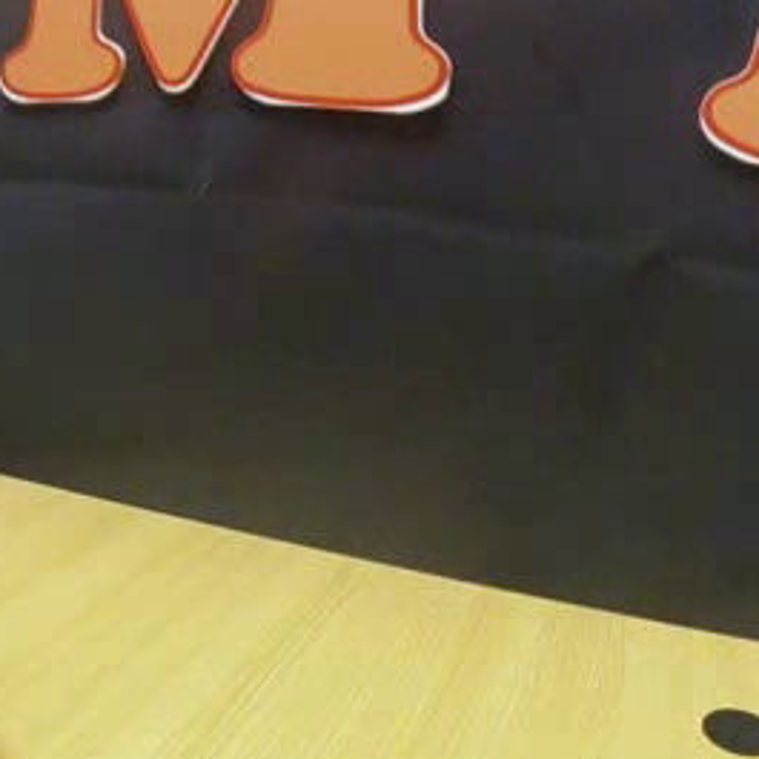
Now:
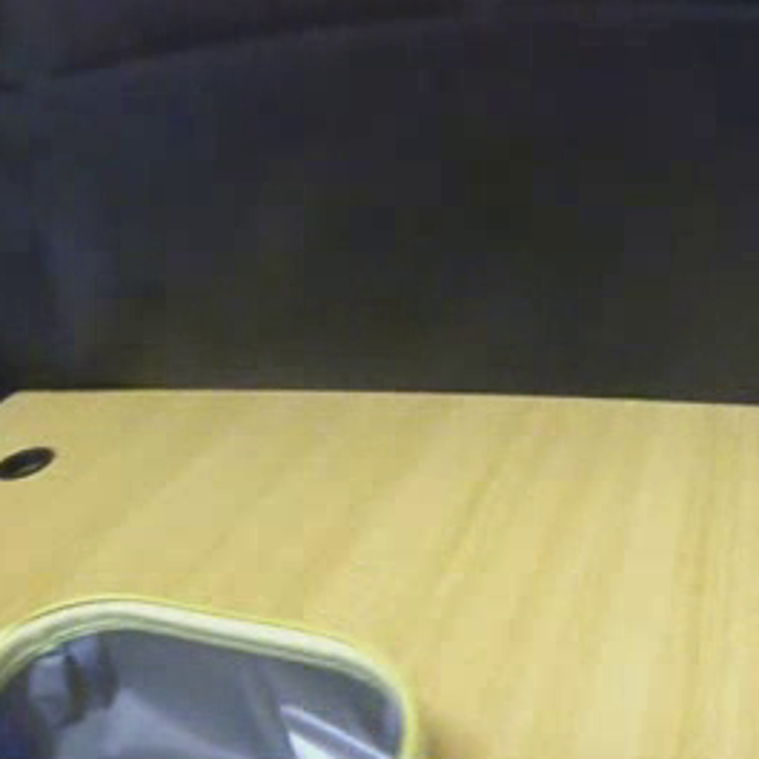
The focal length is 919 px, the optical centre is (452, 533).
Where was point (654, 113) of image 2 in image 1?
[311, 295]
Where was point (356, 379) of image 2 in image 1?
[68, 478]
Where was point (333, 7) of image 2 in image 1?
[93, 167]
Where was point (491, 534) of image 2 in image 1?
[100, 617]
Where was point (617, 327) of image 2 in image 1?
[265, 470]
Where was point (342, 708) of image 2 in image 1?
out of view
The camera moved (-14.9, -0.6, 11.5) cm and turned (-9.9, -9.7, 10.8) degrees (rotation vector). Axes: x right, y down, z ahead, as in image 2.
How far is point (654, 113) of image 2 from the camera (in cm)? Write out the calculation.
Same point in image 1: (311, 295)
Lens distortion: too large to triangulate
Depth by eye: about 44.9 cm
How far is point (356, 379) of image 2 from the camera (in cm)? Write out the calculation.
Same point in image 1: (68, 478)
Lens distortion: too large to triangulate
Depth by eye: about 65.6 cm
